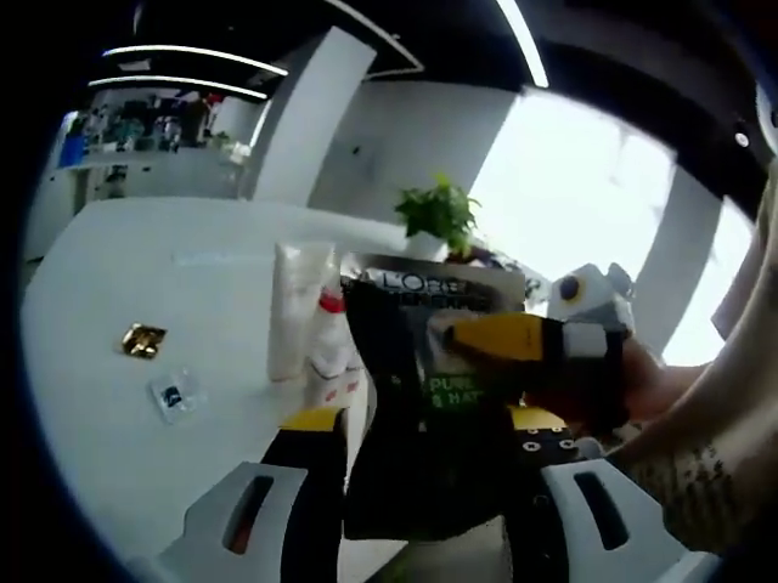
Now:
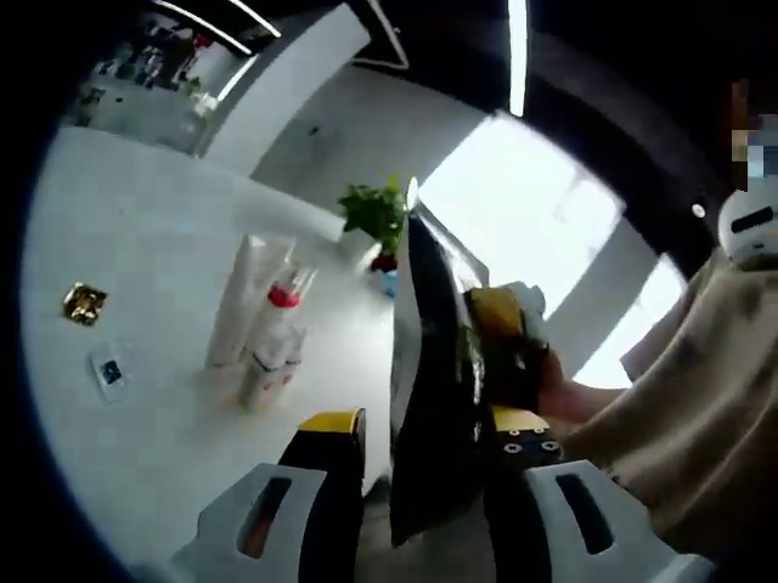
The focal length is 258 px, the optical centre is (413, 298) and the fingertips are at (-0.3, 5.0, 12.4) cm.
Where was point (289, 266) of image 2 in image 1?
[335, 271]
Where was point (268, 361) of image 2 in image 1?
[325, 369]
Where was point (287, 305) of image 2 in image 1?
[340, 310]
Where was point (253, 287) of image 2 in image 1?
[296, 297]
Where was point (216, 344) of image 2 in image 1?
[271, 360]
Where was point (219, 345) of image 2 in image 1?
[273, 361]
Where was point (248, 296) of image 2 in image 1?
[293, 308]
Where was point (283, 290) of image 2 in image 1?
[333, 296]
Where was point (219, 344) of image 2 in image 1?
[273, 360]
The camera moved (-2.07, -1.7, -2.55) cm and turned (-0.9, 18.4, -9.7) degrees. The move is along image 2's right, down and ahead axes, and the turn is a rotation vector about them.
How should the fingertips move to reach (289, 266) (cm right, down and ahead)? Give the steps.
Match in image 1: (335, 271)
Lens distortion: too large to triangulate
Estimated depth ≈ 22.8 cm
Right of the camera ≈ -12.0 cm
Down from the camera ≈ -3.1 cm
From the fingertips = (right, down, depth) - fingertips = (-12.0, -3.1, 22.8) - (-0.3, 5.0, 12.4) = (-11.7, -8.1, 10.4) cm
Between the fingers? no
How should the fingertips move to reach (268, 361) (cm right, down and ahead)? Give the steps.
Match in image 1: (325, 369)
Lens distortion: too large to triangulate
Estimated depth ≈ 20.4 cm
Right of the camera ≈ -13.4 cm
Down from the camera ≈ 5.7 cm
From the fingertips = (right, down, depth) - fingertips = (-13.4, 5.7, 20.4) - (-0.3, 5.0, 12.4) = (-13.1, 0.7, 8.0) cm
Between the fingers? no
